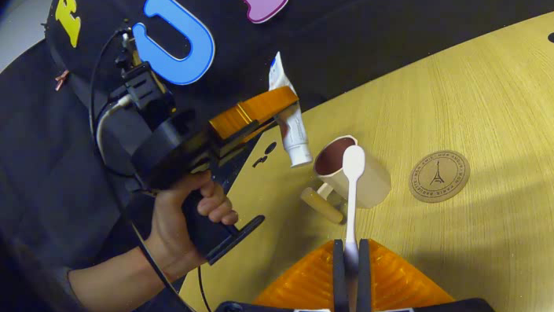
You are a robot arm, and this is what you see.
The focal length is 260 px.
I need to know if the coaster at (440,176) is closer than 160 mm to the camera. no
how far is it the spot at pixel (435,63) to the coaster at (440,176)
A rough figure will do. 354 mm
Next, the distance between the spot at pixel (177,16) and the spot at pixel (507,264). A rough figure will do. 812 mm
